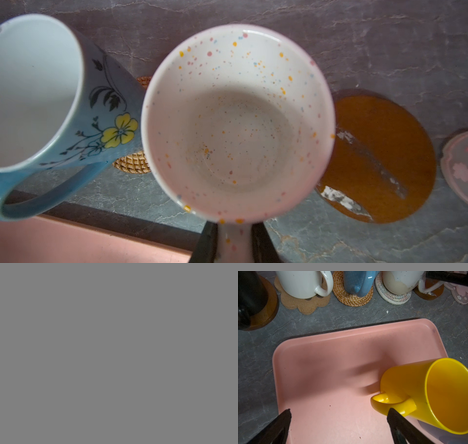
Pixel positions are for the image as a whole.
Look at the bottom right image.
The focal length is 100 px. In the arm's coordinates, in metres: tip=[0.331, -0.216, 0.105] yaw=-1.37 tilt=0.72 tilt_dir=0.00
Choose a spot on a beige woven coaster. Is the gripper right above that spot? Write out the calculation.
Beige woven coaster: at (392, 297)
Going straight down, the gripper lands at: (329, 400)
Error right in the picture ≈ 0.158 m
Error up in the picture ≈ 0.228 m
Picture right, in the arm's axes = (cos(yaw), sin(yaw)) = (cos(-1.37), sin(-1.37)) = (0.199, -0.980)
Picture up, in the arm's axes = (-sin(yaw), cos(yaw)) = (0.980, 0.199)
Move = error right × picture right + error up × picture up = 0.158 × (0.199, -0.980) + 0.228 × (0.980, 0.199) = (0.255, -0.109) m
Target = tip + move = (0.331, -0.216) + (0.255, -0.109) = (0.586, -0.325) m
Length of the move = √(0.255² + (-0.109)²) = 0.277 m
Lined up (within 0.02 m)? 0.277 ≥ 0.02, so no
